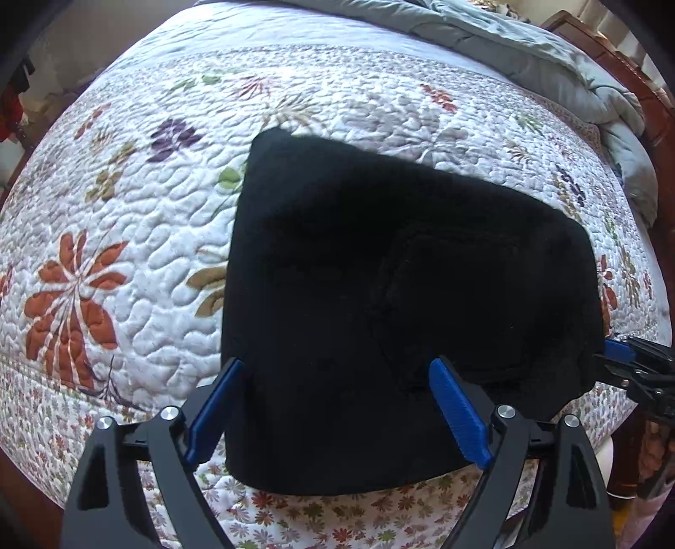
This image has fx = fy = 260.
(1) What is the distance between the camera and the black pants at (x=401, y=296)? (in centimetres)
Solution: 13 centimetres
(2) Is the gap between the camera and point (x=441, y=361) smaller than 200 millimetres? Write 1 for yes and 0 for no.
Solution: 1
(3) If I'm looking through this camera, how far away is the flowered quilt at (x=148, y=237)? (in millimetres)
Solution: 168 millimetres
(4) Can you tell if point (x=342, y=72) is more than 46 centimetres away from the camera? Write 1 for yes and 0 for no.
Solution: 0
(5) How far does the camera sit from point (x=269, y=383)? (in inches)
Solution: 5 inches
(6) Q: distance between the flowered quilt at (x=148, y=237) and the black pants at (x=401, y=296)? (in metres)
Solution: 0.20 metres
